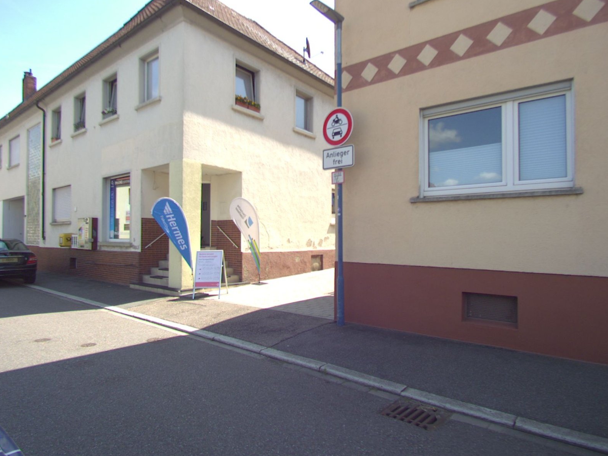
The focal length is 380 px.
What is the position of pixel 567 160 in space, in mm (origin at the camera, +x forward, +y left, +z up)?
(4763, -3152, 787)

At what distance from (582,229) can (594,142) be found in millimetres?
959

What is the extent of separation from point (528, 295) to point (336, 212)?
1085cm

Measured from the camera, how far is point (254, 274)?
36.9 ft

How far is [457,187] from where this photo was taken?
544 centimetres

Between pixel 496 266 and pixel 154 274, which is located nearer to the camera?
pixel 496 266

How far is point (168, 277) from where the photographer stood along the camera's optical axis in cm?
952

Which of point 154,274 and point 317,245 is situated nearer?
point 154,274

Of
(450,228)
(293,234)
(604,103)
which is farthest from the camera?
(293,234)

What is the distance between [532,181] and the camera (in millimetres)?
4904

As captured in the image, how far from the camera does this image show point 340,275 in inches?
510

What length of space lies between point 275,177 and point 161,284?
185 inches

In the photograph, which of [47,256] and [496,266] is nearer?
[496,266]

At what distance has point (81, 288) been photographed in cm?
1074

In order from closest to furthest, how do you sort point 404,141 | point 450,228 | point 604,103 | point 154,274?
point 604,103
point 450,228
point 404,141
point 154,274

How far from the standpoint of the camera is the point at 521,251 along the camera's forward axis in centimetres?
486

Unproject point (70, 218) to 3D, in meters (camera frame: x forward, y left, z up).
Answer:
(13.67, 8.54, 0.33)

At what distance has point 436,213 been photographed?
5488 millimetres

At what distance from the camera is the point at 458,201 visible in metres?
5.29

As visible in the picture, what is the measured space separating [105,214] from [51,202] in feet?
15.6

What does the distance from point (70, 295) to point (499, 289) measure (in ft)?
32.4

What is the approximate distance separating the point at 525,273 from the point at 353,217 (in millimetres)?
11734

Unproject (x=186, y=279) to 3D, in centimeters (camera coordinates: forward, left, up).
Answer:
(935, 291, -123)
